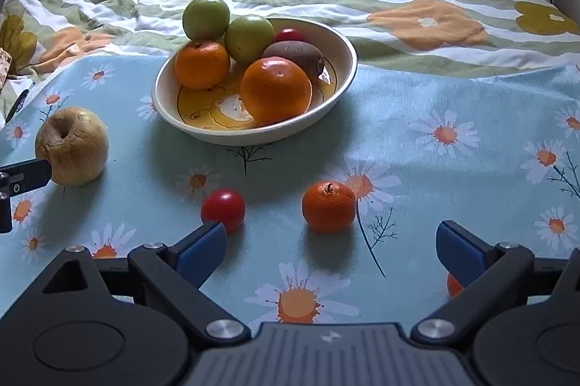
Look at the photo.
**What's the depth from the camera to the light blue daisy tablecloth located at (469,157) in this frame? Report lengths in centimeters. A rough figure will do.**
Close to 29 centimeters.

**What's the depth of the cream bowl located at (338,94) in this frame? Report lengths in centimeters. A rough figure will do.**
Close to 30 centimeters.

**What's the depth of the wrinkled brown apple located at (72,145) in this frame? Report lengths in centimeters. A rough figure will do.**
Close to 25 centimeters.

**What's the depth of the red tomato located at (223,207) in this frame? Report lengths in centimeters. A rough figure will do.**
Close to 24 centimeters.

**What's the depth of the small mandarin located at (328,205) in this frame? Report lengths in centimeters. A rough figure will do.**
Close to 24 centimeters.

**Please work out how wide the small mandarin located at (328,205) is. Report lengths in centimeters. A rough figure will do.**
I'd put it at 4 centimeters.

